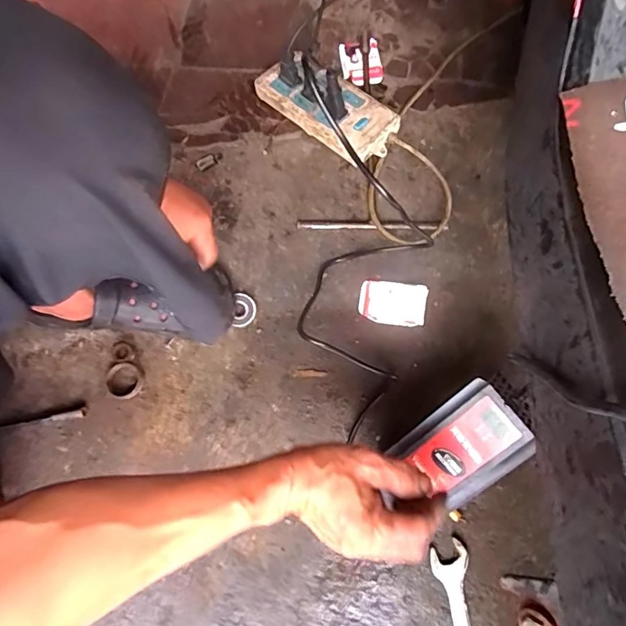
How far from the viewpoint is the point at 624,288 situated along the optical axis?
0.667 ft

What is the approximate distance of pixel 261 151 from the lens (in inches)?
24.23

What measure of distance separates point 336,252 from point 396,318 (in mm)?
114

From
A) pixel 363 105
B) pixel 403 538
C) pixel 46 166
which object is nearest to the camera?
pixel 46 166

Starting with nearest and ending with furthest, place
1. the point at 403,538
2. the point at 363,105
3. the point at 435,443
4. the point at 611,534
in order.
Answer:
the point at 611,534 < the point at 403,538 < the point at 435,443 < the point at 363,105

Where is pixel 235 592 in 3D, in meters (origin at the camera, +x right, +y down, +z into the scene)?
(-0.079, 0.292, 0.533)

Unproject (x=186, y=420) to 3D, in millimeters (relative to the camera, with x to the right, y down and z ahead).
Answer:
(-146, 123, 579)

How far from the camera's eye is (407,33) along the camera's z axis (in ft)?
2.167

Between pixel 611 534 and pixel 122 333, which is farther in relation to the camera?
pixel 122 333

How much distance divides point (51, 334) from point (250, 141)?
1.133 ft

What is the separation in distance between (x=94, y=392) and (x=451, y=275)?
46.4 cm

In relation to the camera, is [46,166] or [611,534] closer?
[46,166]

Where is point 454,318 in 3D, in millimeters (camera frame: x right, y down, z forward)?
(181, 4, 578)

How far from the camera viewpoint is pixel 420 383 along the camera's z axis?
0.567 meters

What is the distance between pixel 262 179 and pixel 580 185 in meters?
0.459

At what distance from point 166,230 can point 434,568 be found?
458 millimetres

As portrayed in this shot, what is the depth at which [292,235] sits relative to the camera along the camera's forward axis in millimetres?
596

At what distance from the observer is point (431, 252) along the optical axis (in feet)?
1.896

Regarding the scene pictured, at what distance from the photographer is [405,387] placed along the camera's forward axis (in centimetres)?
56.9

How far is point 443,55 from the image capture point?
632mm

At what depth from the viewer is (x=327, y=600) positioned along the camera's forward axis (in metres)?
0.520

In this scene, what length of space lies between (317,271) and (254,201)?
12.7cm
